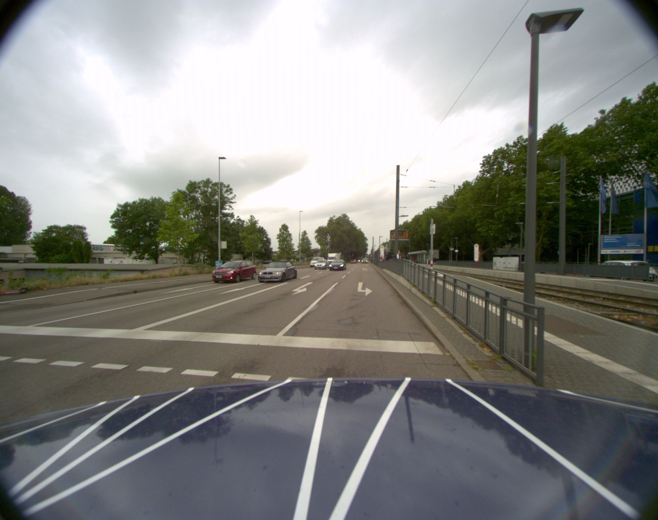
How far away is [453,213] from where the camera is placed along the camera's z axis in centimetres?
5906

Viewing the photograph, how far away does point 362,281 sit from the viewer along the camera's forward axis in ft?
53.9

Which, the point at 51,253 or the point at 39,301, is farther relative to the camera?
the point at 51,253

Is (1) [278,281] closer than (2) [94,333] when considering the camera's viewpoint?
No

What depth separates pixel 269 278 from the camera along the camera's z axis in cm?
1459

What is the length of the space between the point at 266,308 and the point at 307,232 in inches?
2025

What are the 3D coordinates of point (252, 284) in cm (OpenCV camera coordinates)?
(-514, 145, 1537)

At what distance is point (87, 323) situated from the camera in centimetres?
634

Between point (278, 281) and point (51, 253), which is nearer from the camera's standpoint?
point (278, 281)

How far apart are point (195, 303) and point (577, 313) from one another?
13439 mm

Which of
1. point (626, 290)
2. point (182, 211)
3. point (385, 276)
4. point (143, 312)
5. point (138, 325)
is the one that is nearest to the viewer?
point (138, 325)

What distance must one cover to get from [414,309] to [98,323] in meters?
8.90

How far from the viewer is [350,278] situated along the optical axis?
18.5m

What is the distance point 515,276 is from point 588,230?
170 feet

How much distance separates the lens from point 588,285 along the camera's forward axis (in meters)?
12.0

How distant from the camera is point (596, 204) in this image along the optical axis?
30.4m

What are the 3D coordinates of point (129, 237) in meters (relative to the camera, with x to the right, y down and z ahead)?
(-35.47, -4.51, 40.92)

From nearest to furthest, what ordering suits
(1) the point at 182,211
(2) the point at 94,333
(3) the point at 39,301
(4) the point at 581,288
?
(2) the point at 94,333 < (3) the point at 39,301 < (4) the point at 581,288 < (1) the point at 182,211

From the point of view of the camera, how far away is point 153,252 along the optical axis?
137ft

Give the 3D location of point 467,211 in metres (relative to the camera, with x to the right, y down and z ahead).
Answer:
(27.75, -10.27, 46.82)

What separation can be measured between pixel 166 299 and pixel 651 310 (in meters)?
17.8

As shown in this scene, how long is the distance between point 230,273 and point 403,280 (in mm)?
10810

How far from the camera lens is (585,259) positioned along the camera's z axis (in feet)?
153
